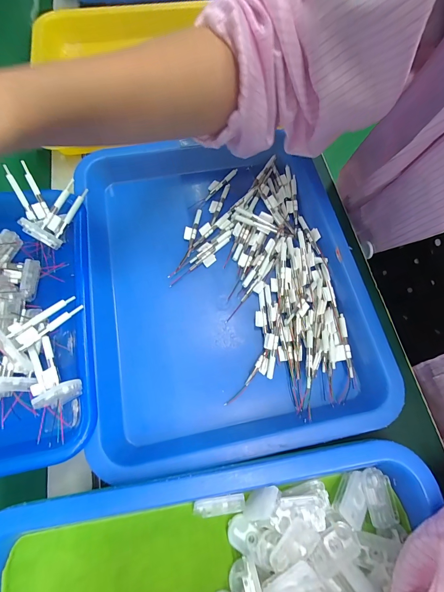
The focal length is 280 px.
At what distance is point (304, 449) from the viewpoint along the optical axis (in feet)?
0.706

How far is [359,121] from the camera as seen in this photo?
0.220 meters

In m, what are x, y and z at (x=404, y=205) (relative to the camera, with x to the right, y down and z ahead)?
(0.158, -0.078, 0.248)

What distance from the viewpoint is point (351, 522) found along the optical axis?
200mm

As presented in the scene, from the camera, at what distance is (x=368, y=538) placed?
20.4cm

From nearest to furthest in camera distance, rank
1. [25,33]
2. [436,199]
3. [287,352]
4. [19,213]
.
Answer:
[436,199] < [287,352] < [19,213] < [25,33]

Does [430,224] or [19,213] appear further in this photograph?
[19,213]

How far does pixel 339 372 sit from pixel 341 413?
4.5cm

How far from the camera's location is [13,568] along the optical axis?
19.1 cm

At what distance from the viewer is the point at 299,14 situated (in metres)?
0.191

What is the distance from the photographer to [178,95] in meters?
0.196

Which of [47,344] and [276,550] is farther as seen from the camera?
[47,344]

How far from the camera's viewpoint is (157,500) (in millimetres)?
189

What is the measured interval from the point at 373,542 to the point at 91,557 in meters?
0.206

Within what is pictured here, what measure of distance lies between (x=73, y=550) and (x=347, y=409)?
0.234 m

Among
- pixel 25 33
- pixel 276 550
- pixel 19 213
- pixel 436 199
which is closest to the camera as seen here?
pixel 276 550

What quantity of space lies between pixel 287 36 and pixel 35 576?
41.2 cm

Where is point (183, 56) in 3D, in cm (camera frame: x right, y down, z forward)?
(-2.7, -16.3, 19.5)

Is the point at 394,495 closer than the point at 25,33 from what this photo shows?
Yes

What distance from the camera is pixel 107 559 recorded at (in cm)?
19.8

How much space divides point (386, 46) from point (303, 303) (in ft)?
0.621

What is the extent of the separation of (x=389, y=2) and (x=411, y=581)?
33.6cm

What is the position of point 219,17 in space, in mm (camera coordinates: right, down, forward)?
(-2, -192, 199)
